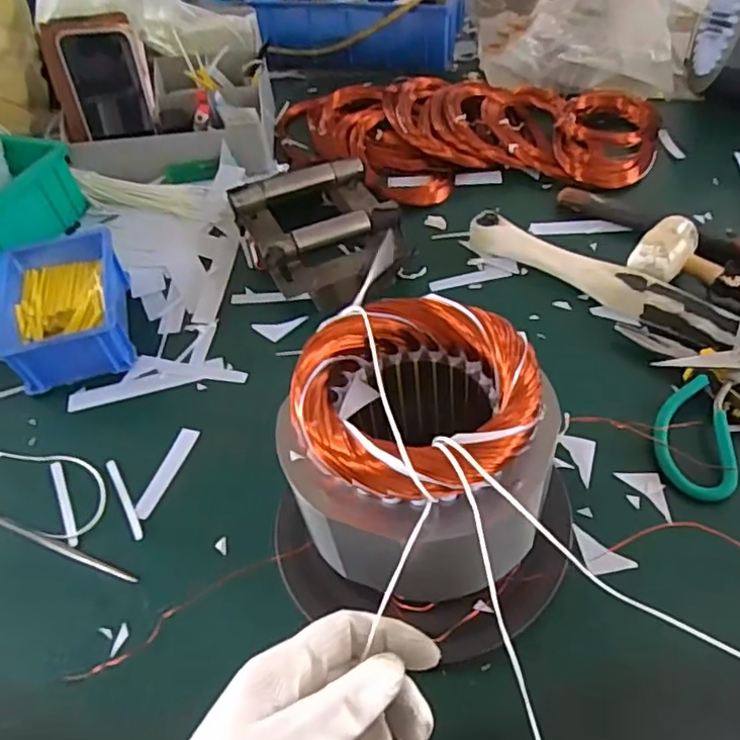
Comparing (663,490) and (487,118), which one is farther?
(487,118)

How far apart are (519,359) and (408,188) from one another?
17.63 inches

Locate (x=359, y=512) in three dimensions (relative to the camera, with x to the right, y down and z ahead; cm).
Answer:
(-0.5, 7.3, 30.9)

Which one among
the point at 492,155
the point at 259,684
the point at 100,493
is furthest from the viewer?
the point at 492,155

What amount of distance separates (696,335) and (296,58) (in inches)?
28.27

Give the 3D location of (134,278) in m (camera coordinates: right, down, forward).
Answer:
(-0.232, -0.089, 0.639)

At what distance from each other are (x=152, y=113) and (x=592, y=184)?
50.0cm

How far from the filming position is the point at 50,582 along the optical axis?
42.9cm

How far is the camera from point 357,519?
0.31m

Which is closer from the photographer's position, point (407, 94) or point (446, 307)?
point (446, 307)

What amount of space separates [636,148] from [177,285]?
535 mm

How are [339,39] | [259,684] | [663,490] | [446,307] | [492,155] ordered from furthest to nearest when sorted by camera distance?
1. [339,39]
2. [492,155]
3. [663,490]
4. [446,307]
5. [259,684]

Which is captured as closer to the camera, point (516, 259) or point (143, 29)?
point (516, 259)

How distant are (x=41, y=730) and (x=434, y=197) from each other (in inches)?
23.57

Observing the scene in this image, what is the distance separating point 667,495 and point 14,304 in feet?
1.84

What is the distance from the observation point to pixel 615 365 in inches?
19.45

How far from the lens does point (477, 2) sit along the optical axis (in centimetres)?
103.9

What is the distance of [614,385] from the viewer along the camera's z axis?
1.585 ft

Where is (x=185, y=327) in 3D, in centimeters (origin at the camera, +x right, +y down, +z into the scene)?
(-17.0, -3.9, 59.1)

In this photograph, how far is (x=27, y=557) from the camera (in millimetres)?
442

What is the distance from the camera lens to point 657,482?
41.4 centimetres

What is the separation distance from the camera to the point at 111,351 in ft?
1.78

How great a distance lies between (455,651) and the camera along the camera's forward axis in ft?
1.16
